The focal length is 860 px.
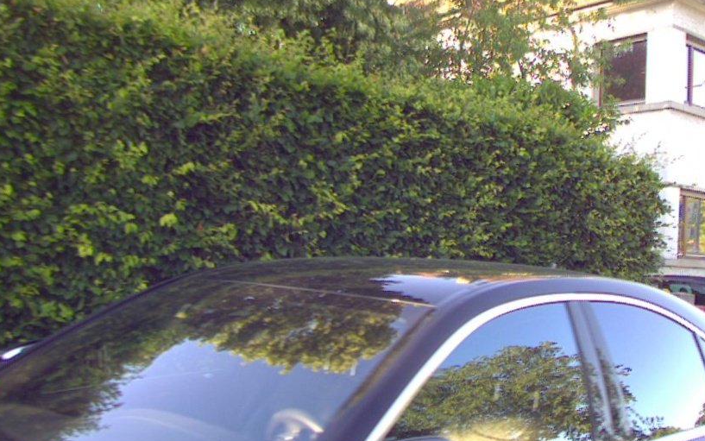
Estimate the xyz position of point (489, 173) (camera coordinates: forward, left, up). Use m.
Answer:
(8.19, -1.30, 0.43)

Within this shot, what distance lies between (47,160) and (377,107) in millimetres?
2937

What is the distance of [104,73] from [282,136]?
5.04 feet

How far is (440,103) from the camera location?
7744 mm

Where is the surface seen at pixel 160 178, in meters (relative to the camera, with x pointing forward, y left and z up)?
(5.88, 1.31, 0.28)

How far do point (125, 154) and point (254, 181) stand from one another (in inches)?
46.8

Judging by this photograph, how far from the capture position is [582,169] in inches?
365

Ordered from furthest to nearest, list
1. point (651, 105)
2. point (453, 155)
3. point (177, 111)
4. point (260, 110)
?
point (651, 105) > point (453, 155) > point (260, 110) > point (177, 111)

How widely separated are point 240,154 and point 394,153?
5.17 feet

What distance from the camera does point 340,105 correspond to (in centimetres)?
715

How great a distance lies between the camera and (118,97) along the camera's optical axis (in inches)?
215

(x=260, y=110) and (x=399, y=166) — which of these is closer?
(x=260, y=110)

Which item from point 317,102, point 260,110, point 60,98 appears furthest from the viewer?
point 317,102

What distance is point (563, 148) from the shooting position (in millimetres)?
8994

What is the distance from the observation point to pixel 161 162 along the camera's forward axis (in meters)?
6.07

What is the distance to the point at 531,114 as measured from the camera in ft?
32.8

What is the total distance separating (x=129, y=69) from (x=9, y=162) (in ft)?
3.25

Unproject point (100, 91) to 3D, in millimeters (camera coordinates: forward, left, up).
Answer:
(5447, 1587, 772)

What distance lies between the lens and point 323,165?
6880 millimetres

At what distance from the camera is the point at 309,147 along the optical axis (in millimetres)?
6888

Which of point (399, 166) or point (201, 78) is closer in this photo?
point (201, 78)

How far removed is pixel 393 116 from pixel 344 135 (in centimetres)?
61

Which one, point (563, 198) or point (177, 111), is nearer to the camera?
point (177, 111)
